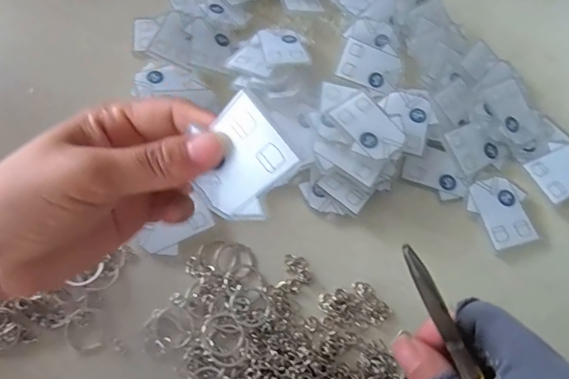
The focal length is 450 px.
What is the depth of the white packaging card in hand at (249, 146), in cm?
19.0
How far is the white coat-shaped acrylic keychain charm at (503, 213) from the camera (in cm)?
31.4
